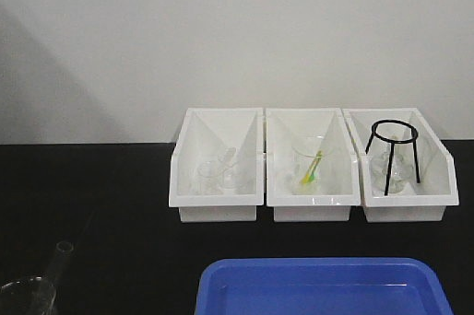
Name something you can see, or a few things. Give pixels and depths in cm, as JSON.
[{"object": "glassware in left bin", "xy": [212, 177], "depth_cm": 88.4}, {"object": "black wire tripod stand", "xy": [374, 135], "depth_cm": 92.7}, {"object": "yellow green dropper", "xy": [309, 178], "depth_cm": 85.9}, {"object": "glass flask in right bin", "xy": [401, 181], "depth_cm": 86.4}, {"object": "glass beaker in middle bin", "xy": [308, 156], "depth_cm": 93.8}]
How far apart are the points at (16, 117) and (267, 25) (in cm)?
58.2
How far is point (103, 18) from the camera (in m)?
0.908
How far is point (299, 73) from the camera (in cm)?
96.0
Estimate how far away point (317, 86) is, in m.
0.973
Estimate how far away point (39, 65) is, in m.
0.944
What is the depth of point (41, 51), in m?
0.928
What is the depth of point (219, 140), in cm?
94.4
